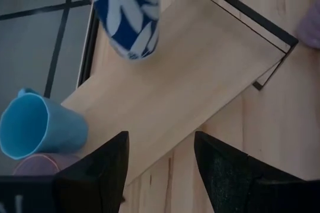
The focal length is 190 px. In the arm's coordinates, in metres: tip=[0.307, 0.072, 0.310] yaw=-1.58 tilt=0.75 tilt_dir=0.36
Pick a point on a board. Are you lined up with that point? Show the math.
Board: at (194, 88)
Spot straight below the gripper: (196, 161)
Error right in the image: about 0.007 m
Error up in the image: about 0.106 m
Image right, in the arm's axes = (cos(yaw), sin(yaw)) = (cos(-1.58), sin(-1.58)) = (-0.009, -1.000)
Image up, in the arm's axes = (-sin(yaw), cos(yaw)) = (1.000, -0.009)
Move = error right * image right + error up * image up = 0.007 * (-0.009, -1.000) + 0.106 * (1.000, -0.009) = (0.106, -0.008) m
Goal = tip + move = (0.307, 0.072) + (0.106, -0.008) = (0.413, 0.064) m
Length of the move = sqrt(0.106^2 + (-0.008)^2) = 0.106 m
Lined up (within 0.02 m)? 0.106 >= 0.02, so no
